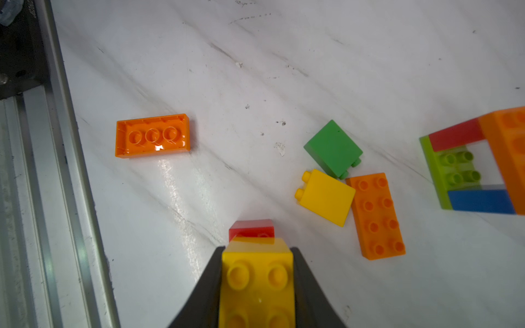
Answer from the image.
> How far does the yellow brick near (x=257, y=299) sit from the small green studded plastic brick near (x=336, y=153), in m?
0.124 m or so.
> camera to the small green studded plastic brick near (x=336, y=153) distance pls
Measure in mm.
About 158 mm from the camera.
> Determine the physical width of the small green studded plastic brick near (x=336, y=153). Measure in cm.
3.8 cm
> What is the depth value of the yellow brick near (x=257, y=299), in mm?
Its depth is about 71 mm.
